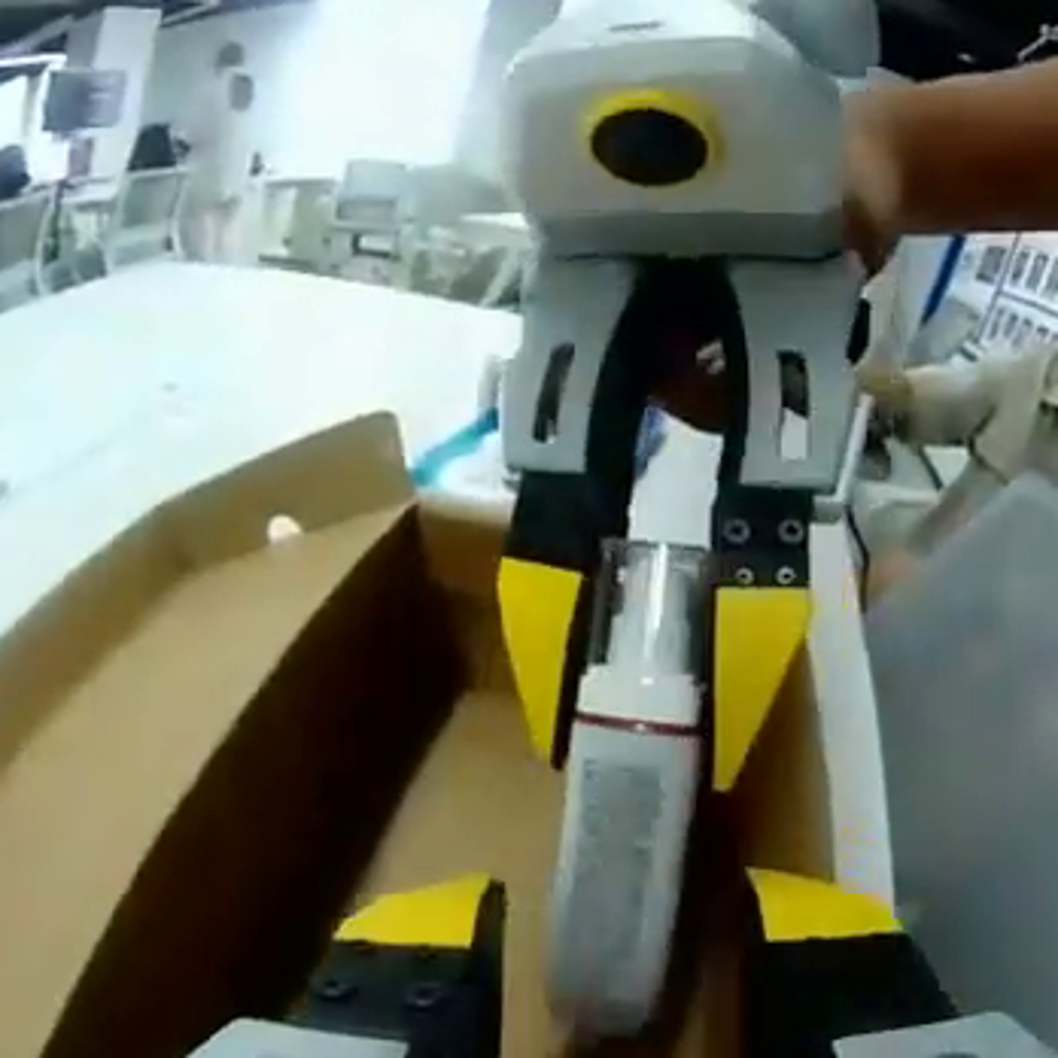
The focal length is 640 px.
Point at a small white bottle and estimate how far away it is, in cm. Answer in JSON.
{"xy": [636, 715], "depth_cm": 13.4}
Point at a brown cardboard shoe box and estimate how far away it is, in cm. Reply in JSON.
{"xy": [238, 737], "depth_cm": 13.9}
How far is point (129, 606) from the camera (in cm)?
23.7
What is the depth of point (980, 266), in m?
3.067
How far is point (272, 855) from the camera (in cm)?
16.0
